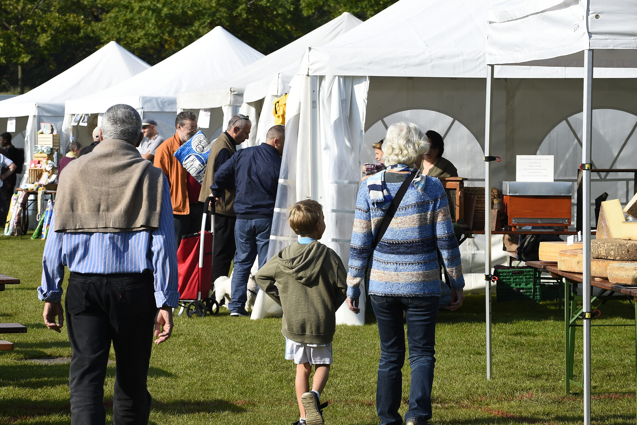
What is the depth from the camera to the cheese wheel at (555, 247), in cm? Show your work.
Edge pixels: (539, 248), (582, 248)
True size across the line of sight ≈ 29.7 cm
Size in pixels = 582 - 539 = 43 px
Focal length ≈ 1810 px
Distance = focal length × true size / size in pixels = 1810 × 29.7 / 43 = 1250.2 cm
